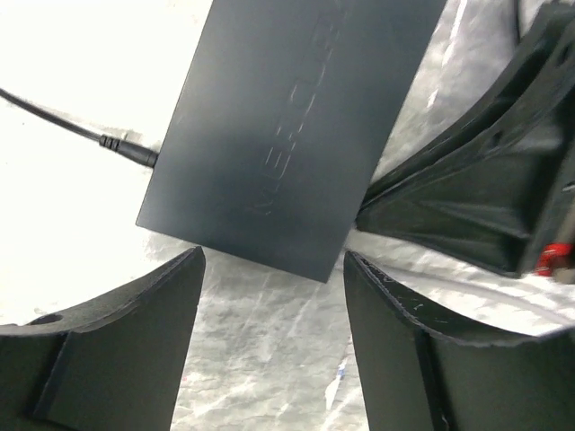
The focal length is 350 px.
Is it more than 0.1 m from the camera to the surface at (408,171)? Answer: Yes
